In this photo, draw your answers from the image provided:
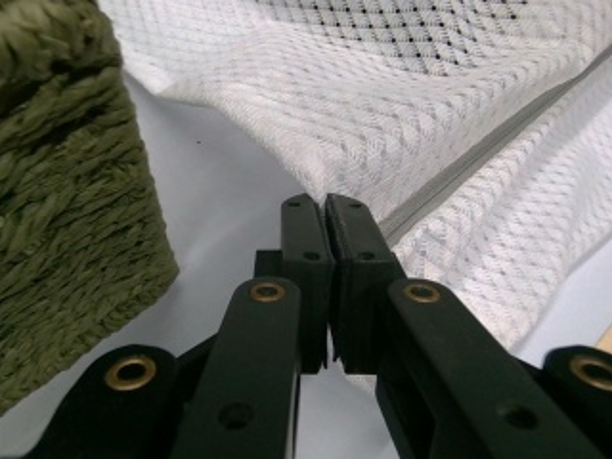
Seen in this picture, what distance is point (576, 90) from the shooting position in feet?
0.712

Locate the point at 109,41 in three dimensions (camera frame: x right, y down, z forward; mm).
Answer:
(-26, -25, 55)

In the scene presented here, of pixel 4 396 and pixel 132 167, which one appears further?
pixel 4 396

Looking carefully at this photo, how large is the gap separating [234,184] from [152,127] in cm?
4.5

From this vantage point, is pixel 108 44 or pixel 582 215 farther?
pixel 582 215

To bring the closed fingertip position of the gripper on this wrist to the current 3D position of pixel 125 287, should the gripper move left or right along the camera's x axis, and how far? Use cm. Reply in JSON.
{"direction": "left", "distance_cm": 6.5}

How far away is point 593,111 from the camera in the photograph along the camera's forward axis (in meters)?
0.222

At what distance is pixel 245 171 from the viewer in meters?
0.179

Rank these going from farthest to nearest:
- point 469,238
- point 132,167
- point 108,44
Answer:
point 469,238 > point 132,167 > point 108,44

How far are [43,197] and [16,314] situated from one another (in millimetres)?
43

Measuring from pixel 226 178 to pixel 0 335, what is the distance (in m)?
0.098

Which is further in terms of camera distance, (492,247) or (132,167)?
(492,247)

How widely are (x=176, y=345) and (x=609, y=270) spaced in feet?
0.627

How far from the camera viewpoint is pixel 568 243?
0.192 metres

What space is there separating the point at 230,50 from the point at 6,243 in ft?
0.443

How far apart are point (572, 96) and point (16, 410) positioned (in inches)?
10.90

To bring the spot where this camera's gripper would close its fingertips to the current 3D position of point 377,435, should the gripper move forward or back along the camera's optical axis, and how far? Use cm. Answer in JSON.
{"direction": "forward", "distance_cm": 3.6}

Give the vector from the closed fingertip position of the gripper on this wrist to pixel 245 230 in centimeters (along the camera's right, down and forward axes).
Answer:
(-3.1, -0.2, 5.7)

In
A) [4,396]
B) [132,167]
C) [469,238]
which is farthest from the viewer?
[469,238]

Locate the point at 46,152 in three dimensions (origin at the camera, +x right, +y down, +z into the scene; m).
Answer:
(-0.041, -0.012, 0.064)

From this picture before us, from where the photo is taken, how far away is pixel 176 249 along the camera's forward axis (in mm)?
161

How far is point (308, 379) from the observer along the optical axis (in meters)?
0.150

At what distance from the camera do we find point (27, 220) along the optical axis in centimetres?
7.1

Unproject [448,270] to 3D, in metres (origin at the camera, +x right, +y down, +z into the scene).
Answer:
(0.058, 0.017, 0.170)

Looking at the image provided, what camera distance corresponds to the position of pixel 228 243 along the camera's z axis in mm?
165

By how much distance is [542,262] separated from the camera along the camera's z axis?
0.595 ft

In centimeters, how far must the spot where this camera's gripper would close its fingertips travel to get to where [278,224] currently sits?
6.3
